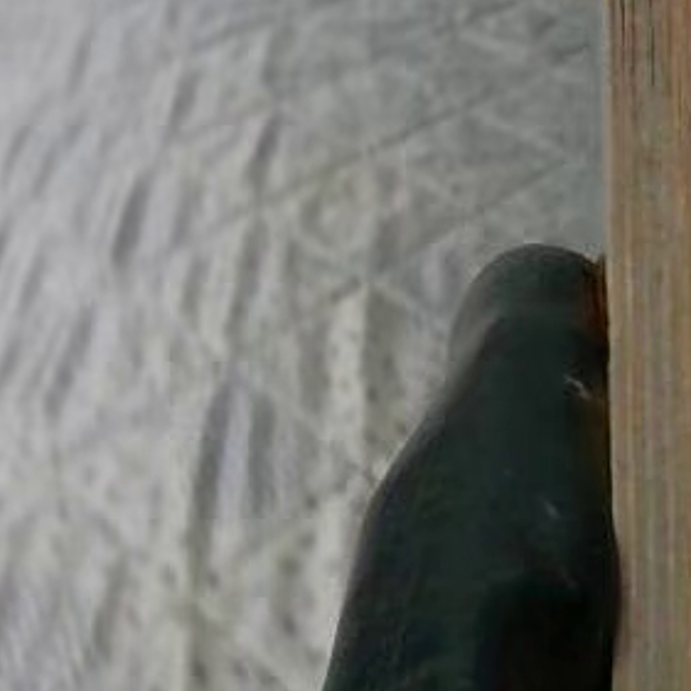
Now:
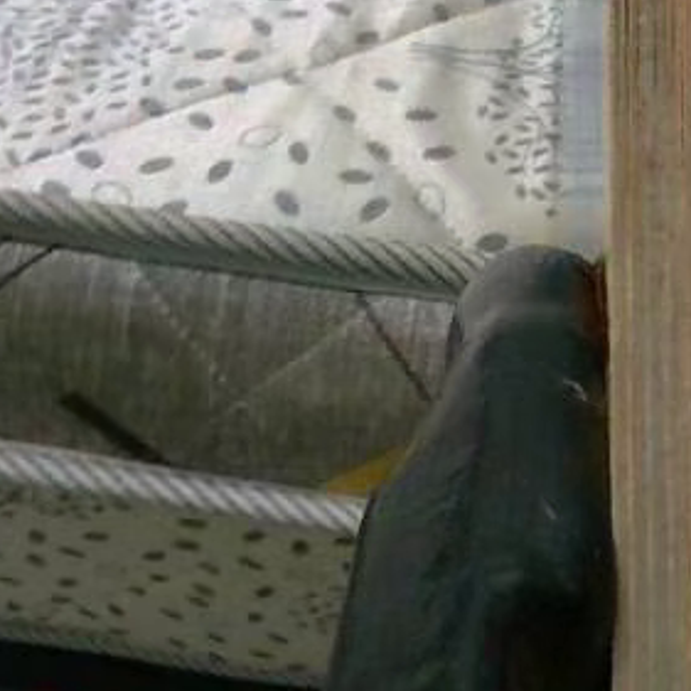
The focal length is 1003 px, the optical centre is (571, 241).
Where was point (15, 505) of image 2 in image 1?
out of view
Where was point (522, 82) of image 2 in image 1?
out of view
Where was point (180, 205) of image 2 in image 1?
out of view
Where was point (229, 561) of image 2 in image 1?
out of view
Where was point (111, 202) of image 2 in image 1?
out of view
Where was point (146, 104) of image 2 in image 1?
out of view
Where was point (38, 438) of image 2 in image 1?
out of view
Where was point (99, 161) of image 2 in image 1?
out of view
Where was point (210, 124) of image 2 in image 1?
out of view
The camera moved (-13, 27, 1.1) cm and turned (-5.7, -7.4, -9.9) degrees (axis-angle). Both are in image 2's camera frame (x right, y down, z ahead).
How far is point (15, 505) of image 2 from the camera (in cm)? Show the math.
In image 1: out of view, so can't triangulate
Estimated depth ≈ 28.0 cm
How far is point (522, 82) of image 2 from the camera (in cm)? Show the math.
In image 1: out of view, so can't triangulate
Estimated depth ≈ 31.0 cm
